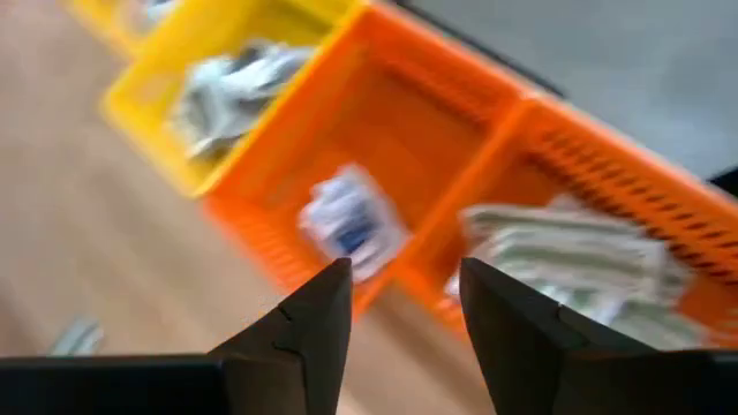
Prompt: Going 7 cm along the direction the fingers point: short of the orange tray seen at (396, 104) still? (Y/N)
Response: Y

